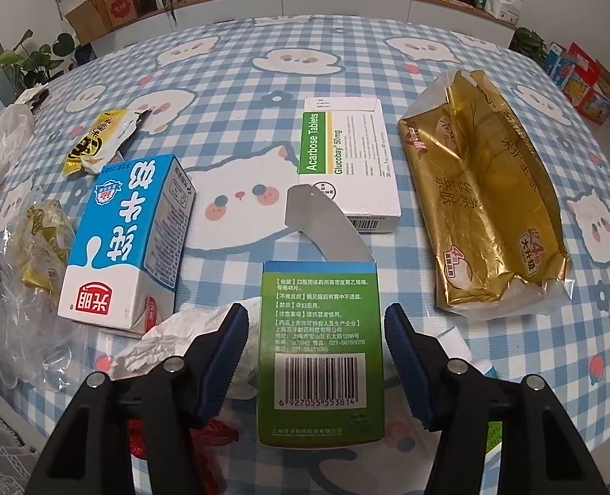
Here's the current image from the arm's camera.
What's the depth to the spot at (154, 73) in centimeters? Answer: 29.6
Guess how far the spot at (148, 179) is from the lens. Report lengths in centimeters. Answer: 15.0
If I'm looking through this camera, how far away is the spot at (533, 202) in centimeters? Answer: 11.3
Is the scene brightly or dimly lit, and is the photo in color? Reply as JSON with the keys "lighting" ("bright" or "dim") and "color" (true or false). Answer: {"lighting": "bright", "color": true}
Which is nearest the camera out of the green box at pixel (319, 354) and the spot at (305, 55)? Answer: green box at pixel (319, 354)
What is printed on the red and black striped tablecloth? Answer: It's blue and white checked, with white cartoon animals.
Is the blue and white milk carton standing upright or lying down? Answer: The milk carton is lying down on the tablecloth.
